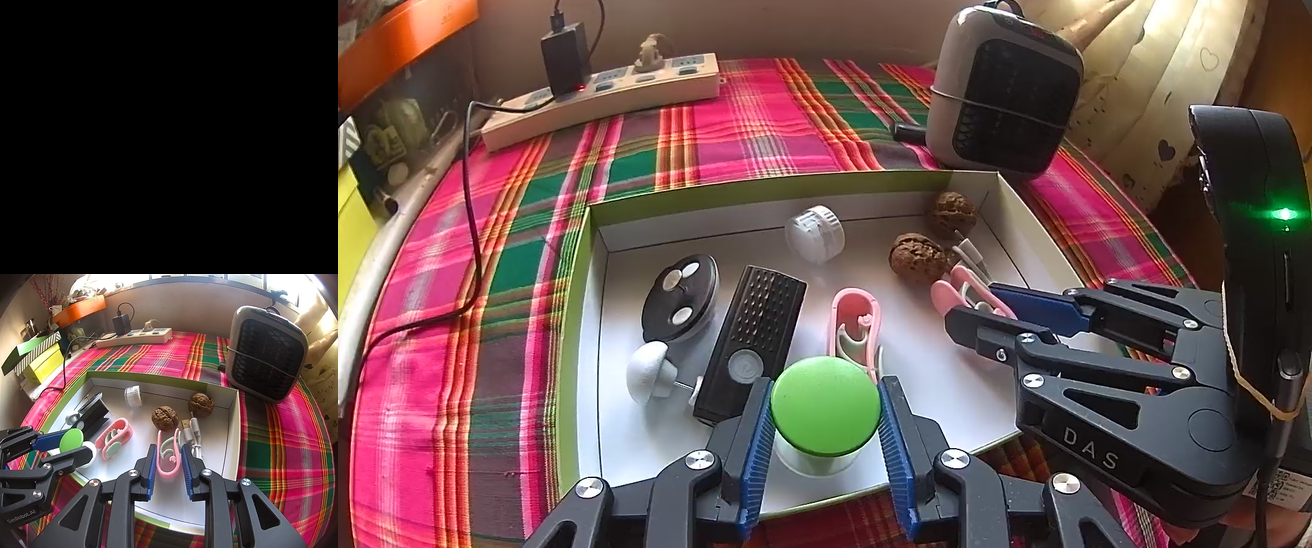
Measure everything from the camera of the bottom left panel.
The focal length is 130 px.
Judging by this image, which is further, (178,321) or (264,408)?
(178,321)

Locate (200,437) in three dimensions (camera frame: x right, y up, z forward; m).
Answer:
(0.034, -0.023, 0.131)

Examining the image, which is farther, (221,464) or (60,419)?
(60,419)

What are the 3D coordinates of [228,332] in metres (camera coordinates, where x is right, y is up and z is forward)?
(0.208, 0.284, 0.344)

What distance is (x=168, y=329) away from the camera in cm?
31.4

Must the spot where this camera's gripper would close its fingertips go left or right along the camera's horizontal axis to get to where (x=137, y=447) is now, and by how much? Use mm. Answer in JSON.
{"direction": "left", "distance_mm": 35}

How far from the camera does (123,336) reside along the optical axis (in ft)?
1.058

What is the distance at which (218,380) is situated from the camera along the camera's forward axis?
0.197m

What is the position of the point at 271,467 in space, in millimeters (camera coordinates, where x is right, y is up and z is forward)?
(121, -61, 106)

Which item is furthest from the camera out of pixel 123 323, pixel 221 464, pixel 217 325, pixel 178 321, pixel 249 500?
pixel 178 321

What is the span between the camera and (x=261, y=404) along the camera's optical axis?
0.528ft

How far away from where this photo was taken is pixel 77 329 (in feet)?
1.146

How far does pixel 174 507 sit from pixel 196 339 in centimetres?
37.5

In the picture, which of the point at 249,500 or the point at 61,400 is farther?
the point at 61,400

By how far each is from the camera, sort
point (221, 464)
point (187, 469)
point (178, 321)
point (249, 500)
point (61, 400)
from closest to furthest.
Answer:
point (249, 500), point (187, 469), point (221, 464), point (61, 400), point (178, 321)

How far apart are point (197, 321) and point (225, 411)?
0.388 m

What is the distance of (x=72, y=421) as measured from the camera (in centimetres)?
14.4

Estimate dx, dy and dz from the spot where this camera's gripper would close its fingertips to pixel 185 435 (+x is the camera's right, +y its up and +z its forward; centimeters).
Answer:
(1.7, 1.5, 0.7)

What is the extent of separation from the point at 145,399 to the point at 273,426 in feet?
0.612

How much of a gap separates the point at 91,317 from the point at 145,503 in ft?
2.128

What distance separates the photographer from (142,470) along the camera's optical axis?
0.082 m

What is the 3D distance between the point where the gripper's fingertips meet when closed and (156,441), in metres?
0.019

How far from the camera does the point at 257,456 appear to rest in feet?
0.386

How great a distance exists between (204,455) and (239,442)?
43 millimetres

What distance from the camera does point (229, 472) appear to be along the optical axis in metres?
0.096

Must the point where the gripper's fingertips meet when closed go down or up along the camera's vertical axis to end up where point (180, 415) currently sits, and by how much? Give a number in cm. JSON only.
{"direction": "up", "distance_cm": 3.6}

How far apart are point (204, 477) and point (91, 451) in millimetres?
98
